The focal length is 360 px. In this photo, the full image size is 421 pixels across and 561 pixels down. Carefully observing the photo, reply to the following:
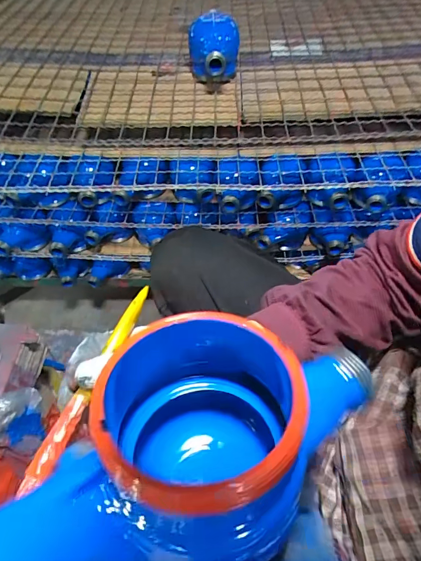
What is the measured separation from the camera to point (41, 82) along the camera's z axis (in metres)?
0.618

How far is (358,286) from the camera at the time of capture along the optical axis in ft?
1.146

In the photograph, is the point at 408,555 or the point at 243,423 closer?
the point at 243,423

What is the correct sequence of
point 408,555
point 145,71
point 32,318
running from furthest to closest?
1. point 32,318
2. point 145,71
3. point 408,555

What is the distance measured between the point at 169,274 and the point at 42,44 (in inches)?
23.66

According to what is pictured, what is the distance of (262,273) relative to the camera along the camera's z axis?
0.468 metres

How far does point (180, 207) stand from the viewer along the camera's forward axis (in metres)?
0.711

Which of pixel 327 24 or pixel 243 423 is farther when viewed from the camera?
pixel 327 24

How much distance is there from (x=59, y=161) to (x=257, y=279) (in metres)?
0.435

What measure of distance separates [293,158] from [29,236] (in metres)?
0.529

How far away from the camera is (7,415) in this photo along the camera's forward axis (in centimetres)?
49.2

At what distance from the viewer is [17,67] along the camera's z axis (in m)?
0.650

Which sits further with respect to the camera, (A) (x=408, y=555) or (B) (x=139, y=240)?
(B) (x=139, y=240)

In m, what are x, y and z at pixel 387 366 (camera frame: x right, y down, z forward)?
(0.188, 0.091, 0.385)

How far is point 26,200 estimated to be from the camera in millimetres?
698

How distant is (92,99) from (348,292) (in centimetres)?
52.4

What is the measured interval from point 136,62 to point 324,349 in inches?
25.10

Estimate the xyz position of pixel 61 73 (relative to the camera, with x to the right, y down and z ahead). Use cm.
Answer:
(-27.0, -37.6, 64.5)

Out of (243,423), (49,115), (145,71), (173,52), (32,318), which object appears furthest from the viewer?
(32,318)

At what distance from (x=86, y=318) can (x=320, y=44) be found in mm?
821

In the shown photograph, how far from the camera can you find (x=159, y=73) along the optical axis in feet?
2.173

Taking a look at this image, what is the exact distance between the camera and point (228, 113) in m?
0.590

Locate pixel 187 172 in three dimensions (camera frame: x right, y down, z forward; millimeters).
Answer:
(-41, -194, 641)
